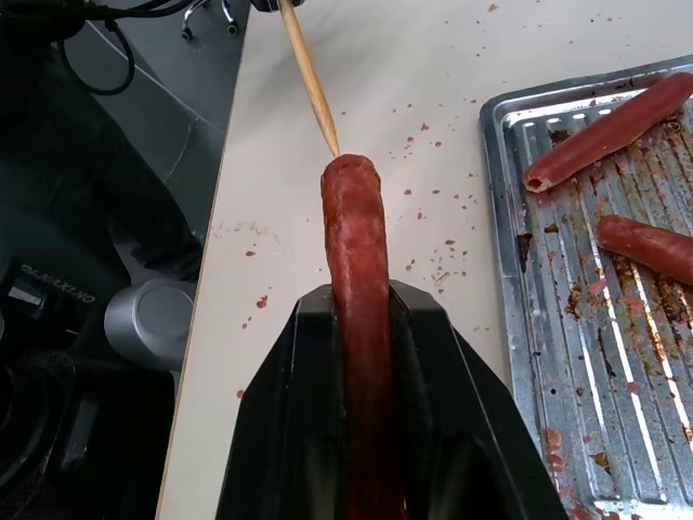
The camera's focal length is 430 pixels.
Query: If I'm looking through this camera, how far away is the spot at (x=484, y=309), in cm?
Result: 19.6
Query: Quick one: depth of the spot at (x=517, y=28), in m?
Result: 0.289
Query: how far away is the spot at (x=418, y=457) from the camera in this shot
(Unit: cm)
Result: 6.2
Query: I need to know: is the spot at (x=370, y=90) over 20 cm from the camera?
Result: Yes
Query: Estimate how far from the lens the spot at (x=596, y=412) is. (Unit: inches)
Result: 6.3
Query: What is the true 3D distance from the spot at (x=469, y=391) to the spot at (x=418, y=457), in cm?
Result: 1.2
